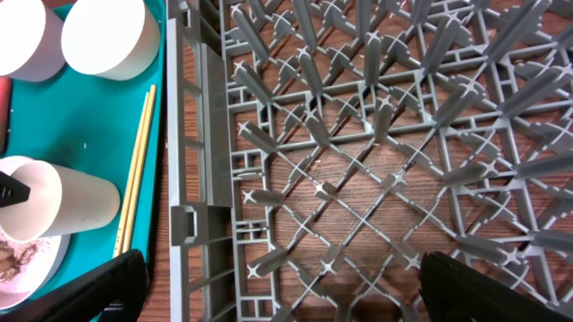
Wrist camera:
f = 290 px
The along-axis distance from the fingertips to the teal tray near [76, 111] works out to 30.7 cm.
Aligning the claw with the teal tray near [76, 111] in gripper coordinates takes 28.2 cm left and 3.0 cm down.
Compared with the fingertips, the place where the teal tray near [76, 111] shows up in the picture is higher.
